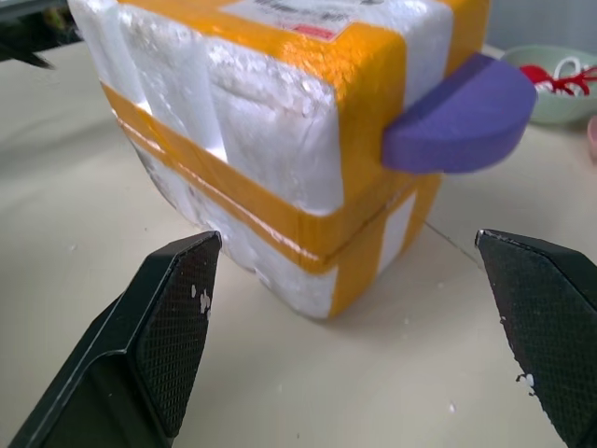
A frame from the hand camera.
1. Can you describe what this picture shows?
A white foam box wrapped in yellow-orange tape sits on a pale tabletop between two black gripper fingers, with a purple piece sticking out from its side and a green bowl holding red and white items behind it.
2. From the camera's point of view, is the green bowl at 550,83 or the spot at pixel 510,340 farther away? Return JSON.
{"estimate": "green bowl at 550,83"}
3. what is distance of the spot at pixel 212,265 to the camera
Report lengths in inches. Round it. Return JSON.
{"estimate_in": 4}
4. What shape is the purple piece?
It is a flat, thick slab with a rounded outer edge.
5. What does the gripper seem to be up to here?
It seems to be reaching toward the taped box or the purple piece on it, perhaps to grasp it.
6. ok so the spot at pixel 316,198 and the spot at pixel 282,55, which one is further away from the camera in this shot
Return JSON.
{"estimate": "spot at pixel 316,198"}
